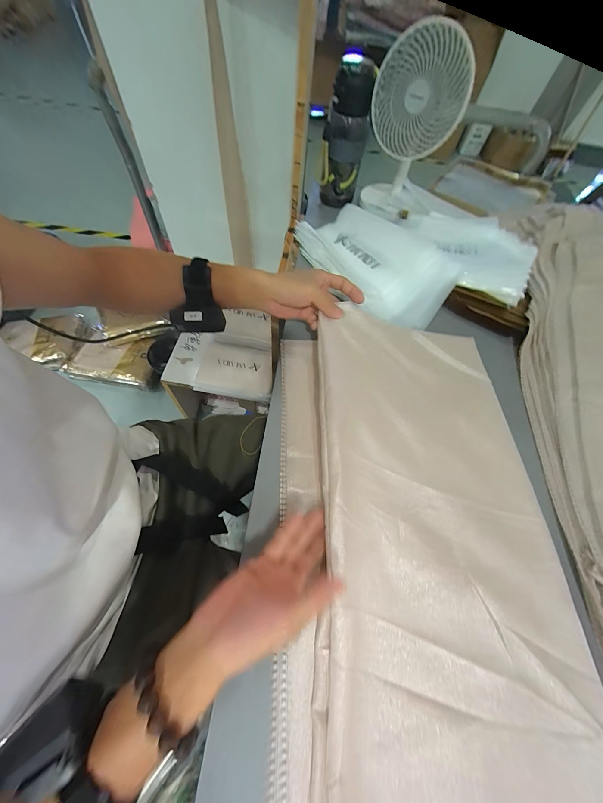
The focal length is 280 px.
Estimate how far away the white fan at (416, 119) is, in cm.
53.3
